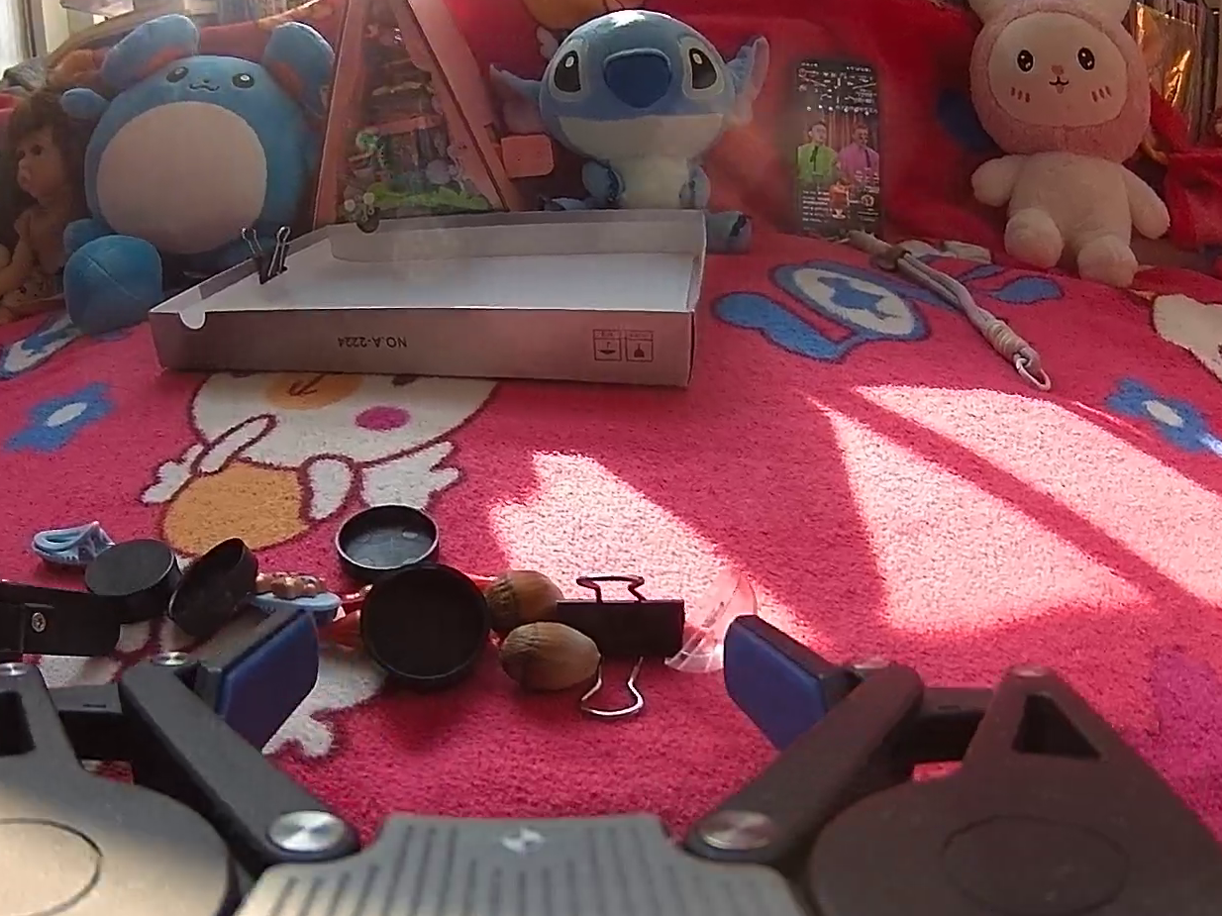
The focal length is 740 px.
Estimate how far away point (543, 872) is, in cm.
5.2
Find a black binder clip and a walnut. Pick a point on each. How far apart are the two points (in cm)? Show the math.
Black binder clip: pixel (622, 627), depth ≈ 18.3 cm
Walnut: pixel (550, 657), depth ≈ 17.4 cm
Difference across the image ≈ 1.9 cm
Depth difference = 18.3 − 17.4 = 0.9 cm
Total distance = √(difference across the image² + depth difference²) = √(1.9² + 0.9²) = 2.1 cm
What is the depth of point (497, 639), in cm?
19.6
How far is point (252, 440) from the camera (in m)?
0.307
